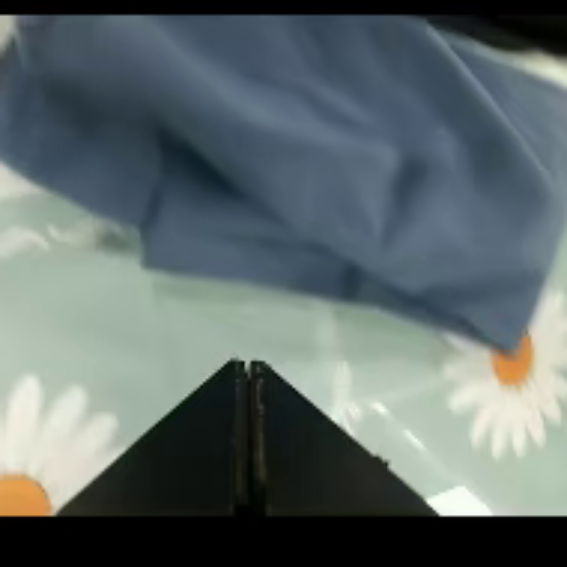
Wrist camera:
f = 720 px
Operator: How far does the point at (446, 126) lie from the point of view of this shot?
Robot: roughly 41.5 cm
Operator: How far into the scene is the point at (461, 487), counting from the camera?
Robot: roughly 43.0 cm
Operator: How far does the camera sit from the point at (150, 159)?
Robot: roughly 32.9 cm
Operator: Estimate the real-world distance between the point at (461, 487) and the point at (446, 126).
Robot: roughly 21.3 cm
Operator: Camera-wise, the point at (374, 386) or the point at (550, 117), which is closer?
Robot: the point at (374, 386)
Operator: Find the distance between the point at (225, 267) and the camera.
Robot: roughly 34.9 cm
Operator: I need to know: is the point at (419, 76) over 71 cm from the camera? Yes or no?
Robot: no
